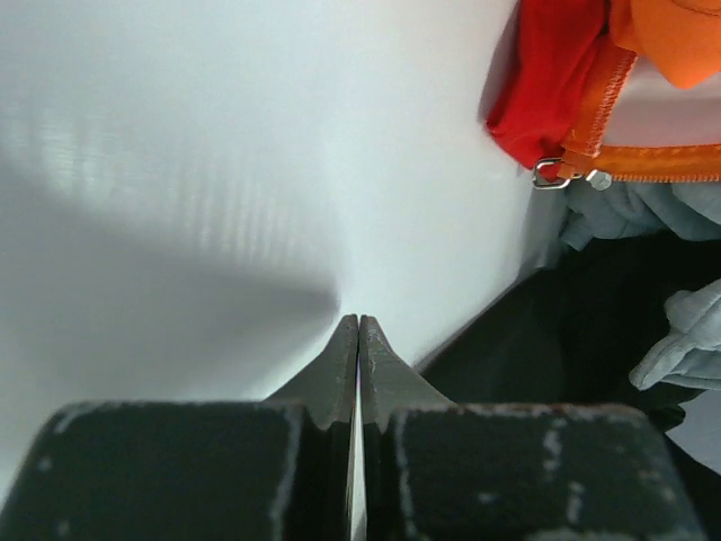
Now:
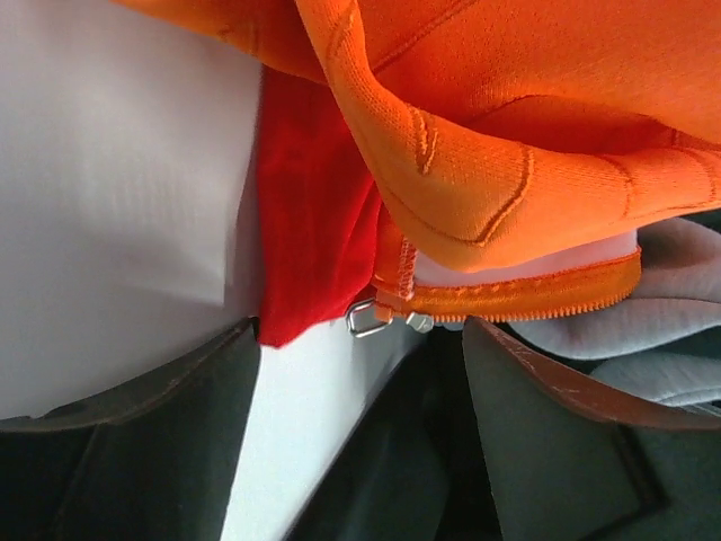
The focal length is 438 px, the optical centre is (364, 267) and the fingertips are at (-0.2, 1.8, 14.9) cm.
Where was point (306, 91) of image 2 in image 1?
out of view
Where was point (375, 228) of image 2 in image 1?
[579, 91]
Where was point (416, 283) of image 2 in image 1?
[603, 143]
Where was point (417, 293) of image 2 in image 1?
[603, 152]
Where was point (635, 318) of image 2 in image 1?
out of view
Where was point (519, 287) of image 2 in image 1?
[699, 152]
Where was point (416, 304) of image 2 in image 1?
[599, 163]
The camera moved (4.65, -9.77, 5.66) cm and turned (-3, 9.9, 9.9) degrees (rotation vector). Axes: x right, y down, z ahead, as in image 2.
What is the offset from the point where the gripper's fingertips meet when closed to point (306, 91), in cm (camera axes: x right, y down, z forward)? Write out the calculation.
Match in image 1: out of view, so can't triangulate
Depth by eye ≈ 13.7 cm
Right of the camera = (x - centre x) · depth / focal length = (306 - 364) · 13.7 / 438 = -1.8 cm
Down from the camera = (y - centre y) · depth / focal length = (91 - 267) · 13.7 / 438 = -5.5 cm
Offset = (right, down, depth) - fingertips = (-1.8, -5.5, 13.7) - (-0.2, 1.8, 14.9) = (-1.6, -7.3, -1.2) cm
Between the fingers? no
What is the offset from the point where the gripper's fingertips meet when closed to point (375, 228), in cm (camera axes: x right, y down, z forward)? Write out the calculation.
Match in image 1: (579, 91)
Lens distortion: small
Without the rotation = (579, 91) rotated by (3, -9.9, -9.9) degrees = (463, 48)
Shift in y = 48 - 228 = -180 px
Pixels from centre = 48 - 267 = -219 px
Depth = (focal length · move down - pixels from centre · move ahead) / shift = (438 · (-9.77) - (-219) · 5.66) / (-180) = (-4279.26 - (-1239.54)) / (-180) = -3039.72 / (-180) = 16.9 cm
Right of the camera = (x - centre x) · depth / focal length = (375 - 364) · 16.9 / 438 = 0.4 cm
Down from the camera = (y - centre y) · depth / focal length = (228 - 267) · 16.9 / 438 = -1.5 cm
Offset = (right, down, depth) - fingertips = (0.4, -1.5, 16.9) - (-0.2, 1.8, 14.9) = (0.6, -3.3, 2.0) cm
Between the fingers? no
